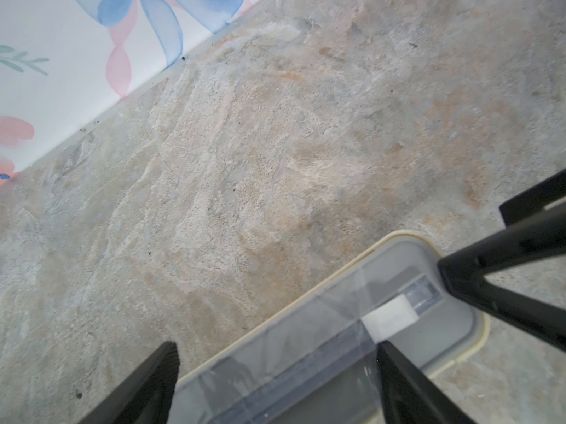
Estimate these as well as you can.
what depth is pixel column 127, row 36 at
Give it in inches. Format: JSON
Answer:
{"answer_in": 10.1}
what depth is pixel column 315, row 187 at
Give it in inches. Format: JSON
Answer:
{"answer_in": 7.6}
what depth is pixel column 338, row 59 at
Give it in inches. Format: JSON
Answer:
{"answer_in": 9.2}
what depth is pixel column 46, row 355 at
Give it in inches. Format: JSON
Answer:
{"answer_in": 7.1}
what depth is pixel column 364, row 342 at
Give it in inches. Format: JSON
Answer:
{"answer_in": 3.8}
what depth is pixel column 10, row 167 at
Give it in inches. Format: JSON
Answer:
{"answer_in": 10.6}
